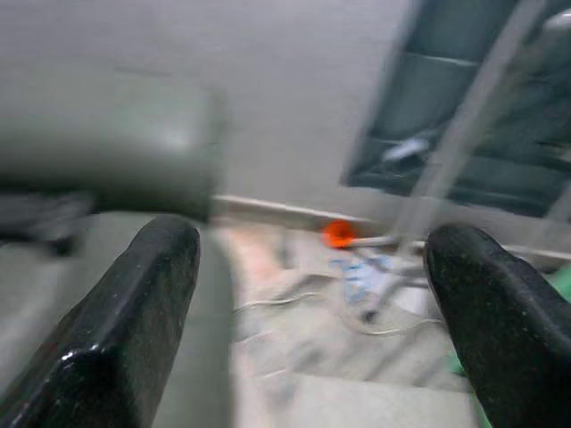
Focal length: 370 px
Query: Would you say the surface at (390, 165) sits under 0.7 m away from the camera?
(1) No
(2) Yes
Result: 1
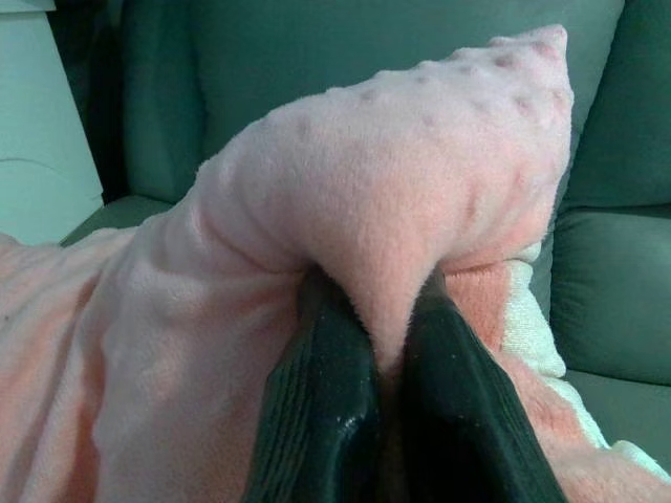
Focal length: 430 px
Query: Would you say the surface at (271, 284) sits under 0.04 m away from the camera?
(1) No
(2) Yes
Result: 1
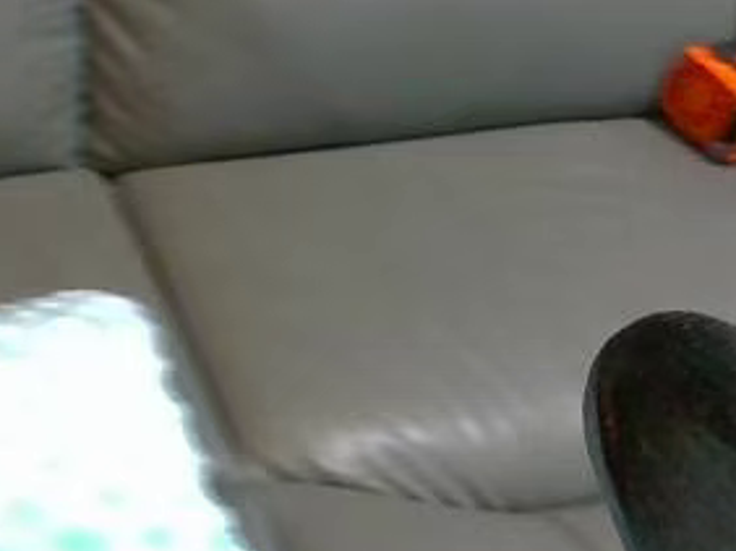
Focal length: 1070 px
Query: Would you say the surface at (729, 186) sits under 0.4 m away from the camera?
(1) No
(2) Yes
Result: 1
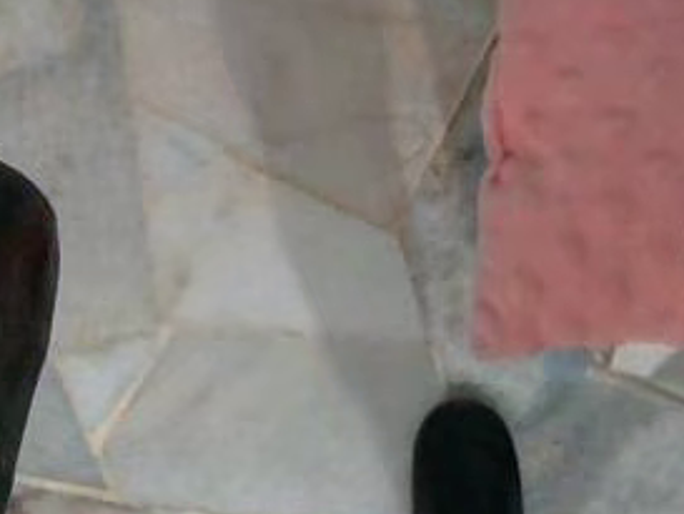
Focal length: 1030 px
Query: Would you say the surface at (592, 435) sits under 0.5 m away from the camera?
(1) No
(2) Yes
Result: 1
